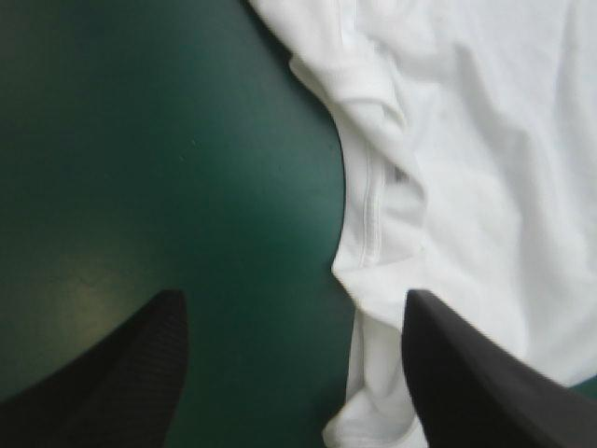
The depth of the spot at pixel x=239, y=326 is 291 millimeters.
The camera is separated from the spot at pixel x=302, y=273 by 294 millimeters.
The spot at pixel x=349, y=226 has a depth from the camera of 293 millimeters.
